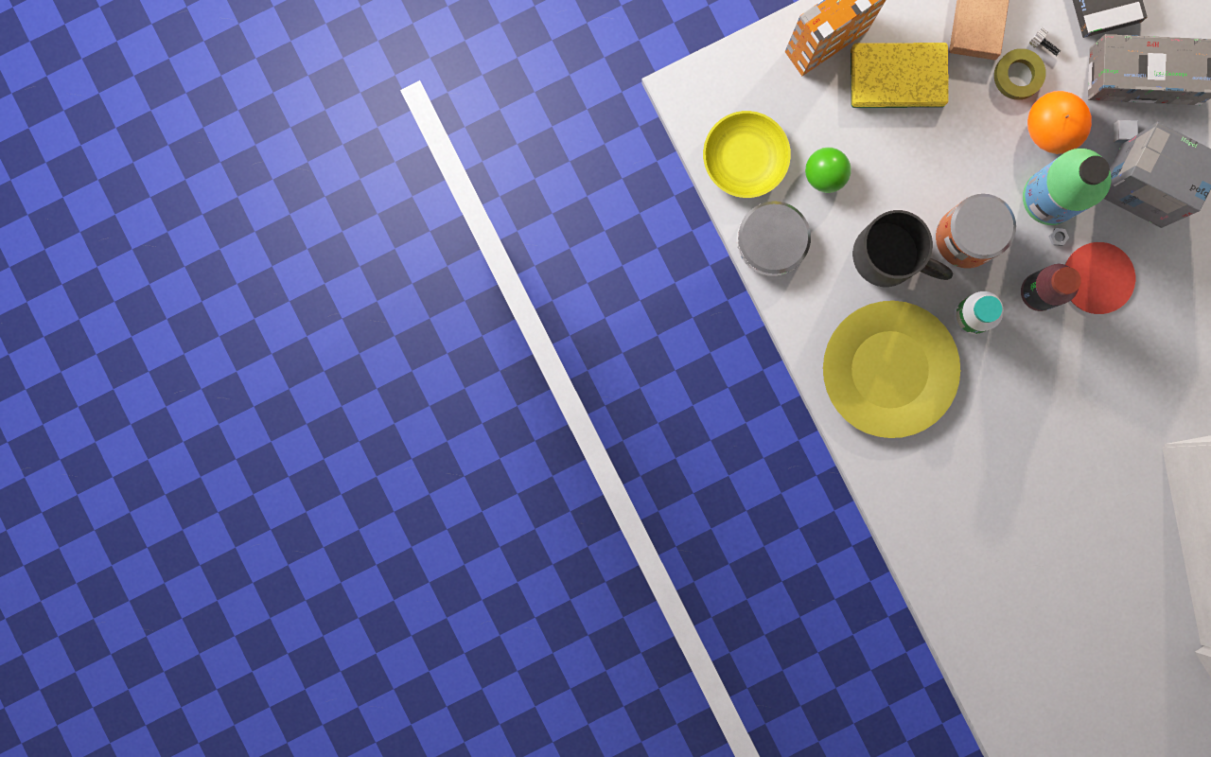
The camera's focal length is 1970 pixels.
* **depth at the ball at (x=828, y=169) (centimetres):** 227
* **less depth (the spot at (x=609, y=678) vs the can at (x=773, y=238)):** can at (x=773, y=238)
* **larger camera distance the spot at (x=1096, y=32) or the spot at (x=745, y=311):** spot at (x=745, y=311)
